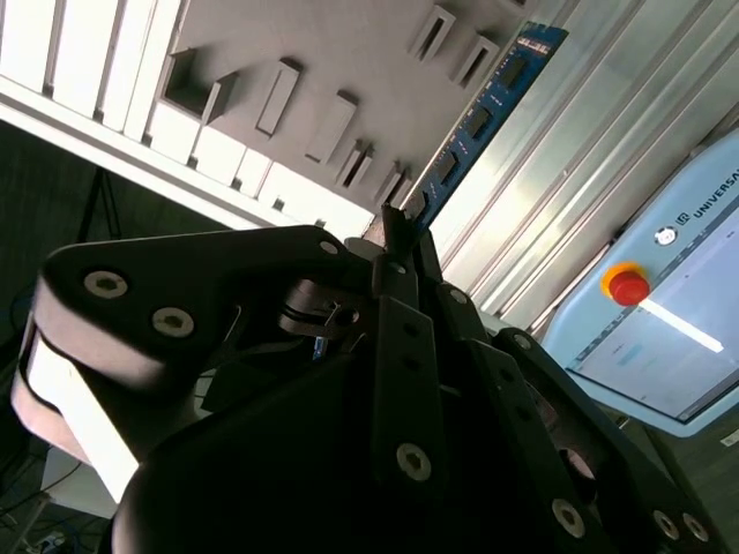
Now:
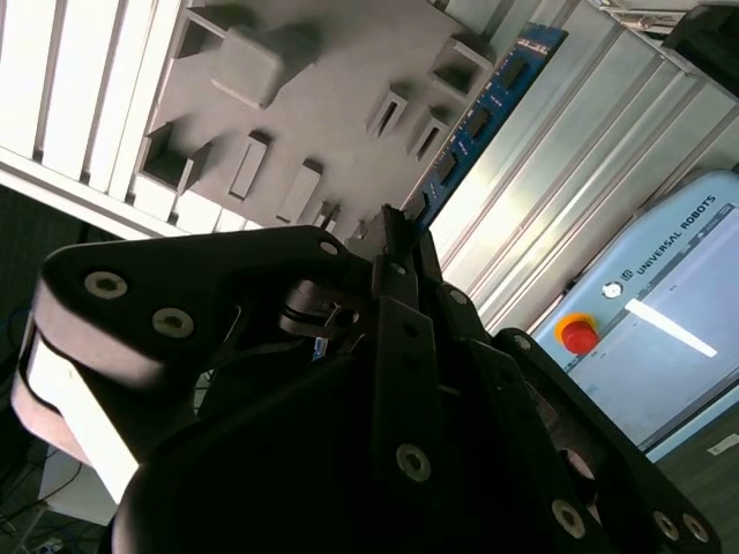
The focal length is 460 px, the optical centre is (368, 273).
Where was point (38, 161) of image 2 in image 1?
[48, 96]
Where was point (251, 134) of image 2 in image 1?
[281, 59]
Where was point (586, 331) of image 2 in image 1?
[636, 281]
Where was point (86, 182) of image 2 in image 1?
[99, 120]
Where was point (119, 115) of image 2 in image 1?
[137, 42]
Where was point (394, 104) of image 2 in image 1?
[440, 21]
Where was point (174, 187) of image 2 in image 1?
[198, 117]
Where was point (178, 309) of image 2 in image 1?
on the gripper
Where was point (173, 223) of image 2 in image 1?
[193, 166]
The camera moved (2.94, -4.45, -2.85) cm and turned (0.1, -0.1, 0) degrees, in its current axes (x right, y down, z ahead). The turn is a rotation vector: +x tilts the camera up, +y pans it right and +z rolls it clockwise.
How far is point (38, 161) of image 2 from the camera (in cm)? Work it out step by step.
Match in image 1: (48, 96)
Lens distortion: small
With the camera's turn undone = (48, 96) rotated by (-0.1, 0.1, 0) degrees = (49, 97)
Shift in y = 97 - 161 = -64 px
Pixels from centre = 97 - 273 = -176 px
Depth = (focal length * move down - pixels from centre * move ahead) / shift = (460 * (-4.45) - (-176) * (-2.85)) / (-64) = (-2047 - 501.6) / (-64) = -2548.6 / (-64) = 39.8 cm
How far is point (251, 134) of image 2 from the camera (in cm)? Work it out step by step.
Match in image 1: (281, 59)
Lens distortion: small
With the camera's turn undone = (281, 59) rotated by (-0.1, 0.1, 0) degrees = (282, 60)
Shift in y = 60 - 134 = -74 px
Pixels from centre = 60 - 273 = -213 px
Depth = (focal length * move down - pixels from centre * move ahead) / shift = (460 * (-4.45) - (-213) * (-2.85)) / (-74) = (-2047 - 607.05) / (-74) = -2654.05 / (-74) = 35.9 cm
